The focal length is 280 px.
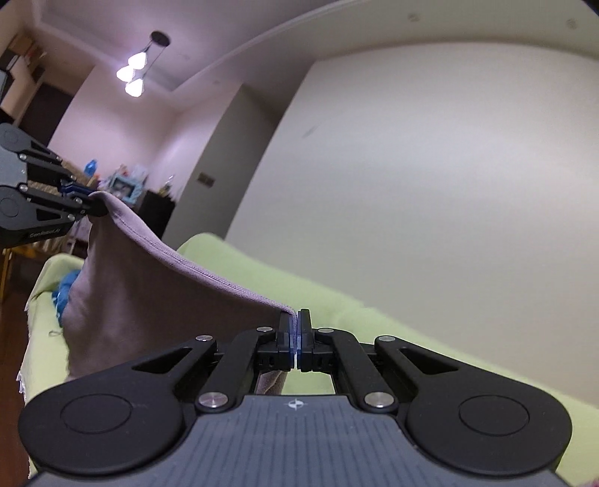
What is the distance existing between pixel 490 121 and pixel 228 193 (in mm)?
2305

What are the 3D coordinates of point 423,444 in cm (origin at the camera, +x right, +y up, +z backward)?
(2.4, -3.7, -4.0)

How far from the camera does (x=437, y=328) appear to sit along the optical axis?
0.73 meters

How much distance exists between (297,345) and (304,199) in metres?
1.23

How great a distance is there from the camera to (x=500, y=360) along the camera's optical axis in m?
0.57

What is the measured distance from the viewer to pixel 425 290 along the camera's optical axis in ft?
2.63

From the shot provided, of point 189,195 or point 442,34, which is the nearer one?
point 442,34

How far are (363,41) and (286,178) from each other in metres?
1.19

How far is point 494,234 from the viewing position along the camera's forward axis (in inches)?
28.05

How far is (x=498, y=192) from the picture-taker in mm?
739

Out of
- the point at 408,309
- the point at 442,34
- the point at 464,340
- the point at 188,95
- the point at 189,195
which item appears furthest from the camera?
the point at 188,95

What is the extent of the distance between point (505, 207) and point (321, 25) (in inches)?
69.21

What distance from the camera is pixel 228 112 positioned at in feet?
8.22

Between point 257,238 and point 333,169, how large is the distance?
1.700 ft

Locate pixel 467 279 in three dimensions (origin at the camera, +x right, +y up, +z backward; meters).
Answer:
(0.508, -0.085, -0.725)

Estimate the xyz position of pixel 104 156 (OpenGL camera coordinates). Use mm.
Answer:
(-2591, 1278, -2943)

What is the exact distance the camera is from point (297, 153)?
1.48m

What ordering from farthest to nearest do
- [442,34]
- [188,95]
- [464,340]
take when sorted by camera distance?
[188,95]
[442,34]
[464,340]

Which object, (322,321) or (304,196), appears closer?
(322,321)

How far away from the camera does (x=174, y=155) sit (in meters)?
2.89

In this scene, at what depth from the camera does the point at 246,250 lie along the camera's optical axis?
146.1cm

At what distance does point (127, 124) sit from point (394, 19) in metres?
3.52
